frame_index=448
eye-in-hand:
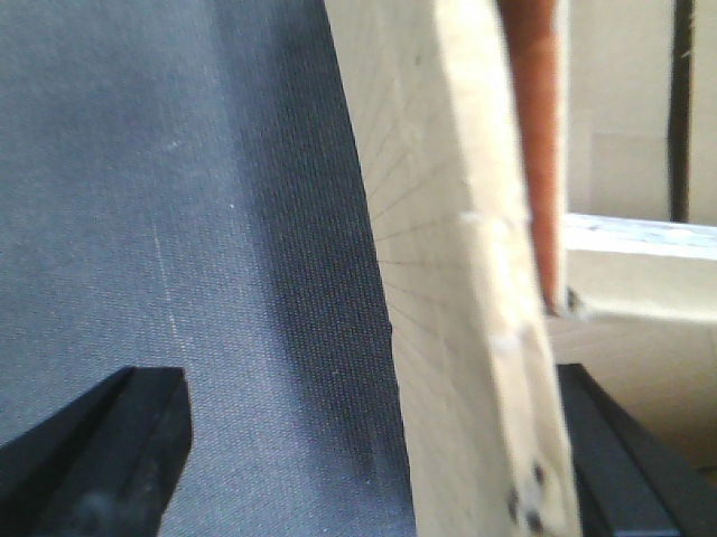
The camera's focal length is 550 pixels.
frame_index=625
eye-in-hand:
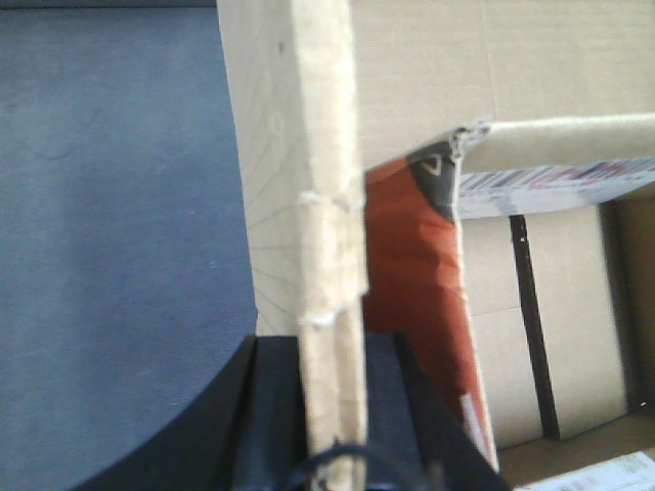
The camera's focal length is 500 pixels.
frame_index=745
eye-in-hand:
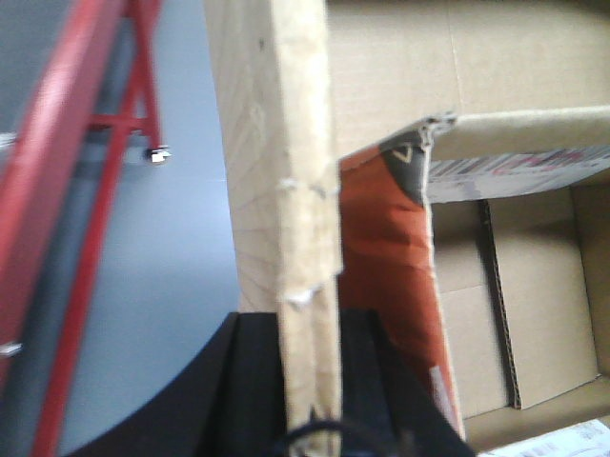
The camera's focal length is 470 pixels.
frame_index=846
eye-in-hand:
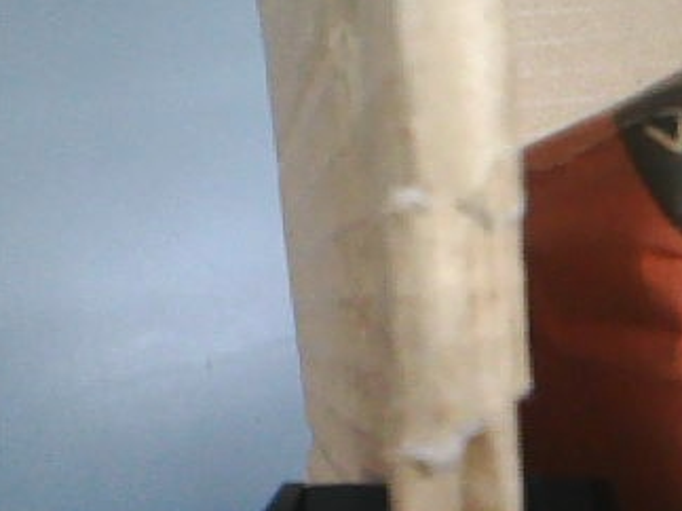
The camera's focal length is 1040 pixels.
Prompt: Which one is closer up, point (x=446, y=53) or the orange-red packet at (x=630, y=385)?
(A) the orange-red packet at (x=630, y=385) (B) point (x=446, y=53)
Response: (B)

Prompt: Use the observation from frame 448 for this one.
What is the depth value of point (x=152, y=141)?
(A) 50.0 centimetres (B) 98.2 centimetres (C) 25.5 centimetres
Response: (C)

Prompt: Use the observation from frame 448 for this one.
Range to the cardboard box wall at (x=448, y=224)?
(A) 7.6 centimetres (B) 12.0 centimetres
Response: (A)

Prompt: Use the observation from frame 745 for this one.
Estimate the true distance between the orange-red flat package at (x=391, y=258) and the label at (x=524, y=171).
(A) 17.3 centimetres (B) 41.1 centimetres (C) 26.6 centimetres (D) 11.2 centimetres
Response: (D)

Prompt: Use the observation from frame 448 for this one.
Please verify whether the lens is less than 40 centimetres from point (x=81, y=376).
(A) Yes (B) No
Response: (A)

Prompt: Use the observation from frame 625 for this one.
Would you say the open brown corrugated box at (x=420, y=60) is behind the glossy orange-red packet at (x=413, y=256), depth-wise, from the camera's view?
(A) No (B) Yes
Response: (B)

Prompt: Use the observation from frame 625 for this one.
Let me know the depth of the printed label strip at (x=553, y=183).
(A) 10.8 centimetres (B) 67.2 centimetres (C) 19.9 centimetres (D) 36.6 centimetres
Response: (C)

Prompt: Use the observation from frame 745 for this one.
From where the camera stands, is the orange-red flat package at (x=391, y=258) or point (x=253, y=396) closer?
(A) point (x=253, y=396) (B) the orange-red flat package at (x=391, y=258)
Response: (A)

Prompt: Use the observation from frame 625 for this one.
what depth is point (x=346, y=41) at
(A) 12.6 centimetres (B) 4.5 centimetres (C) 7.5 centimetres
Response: (C)

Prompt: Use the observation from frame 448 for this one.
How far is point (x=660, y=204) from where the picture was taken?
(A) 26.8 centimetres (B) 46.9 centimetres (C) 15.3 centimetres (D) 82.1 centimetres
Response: (A)

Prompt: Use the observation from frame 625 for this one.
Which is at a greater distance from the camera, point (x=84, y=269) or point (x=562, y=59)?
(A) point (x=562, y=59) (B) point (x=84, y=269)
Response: (B)

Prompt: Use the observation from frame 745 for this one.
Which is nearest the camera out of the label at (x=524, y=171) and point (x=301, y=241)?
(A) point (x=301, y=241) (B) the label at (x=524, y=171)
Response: (A)

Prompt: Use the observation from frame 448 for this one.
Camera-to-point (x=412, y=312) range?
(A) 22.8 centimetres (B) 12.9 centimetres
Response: (B)

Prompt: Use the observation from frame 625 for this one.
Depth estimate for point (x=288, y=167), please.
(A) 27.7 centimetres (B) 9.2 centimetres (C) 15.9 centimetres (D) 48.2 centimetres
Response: (B)

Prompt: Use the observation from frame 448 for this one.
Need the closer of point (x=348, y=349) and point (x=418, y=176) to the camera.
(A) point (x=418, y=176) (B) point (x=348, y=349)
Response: (A)

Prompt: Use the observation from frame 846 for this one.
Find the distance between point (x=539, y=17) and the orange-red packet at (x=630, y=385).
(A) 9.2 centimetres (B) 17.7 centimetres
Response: (B)

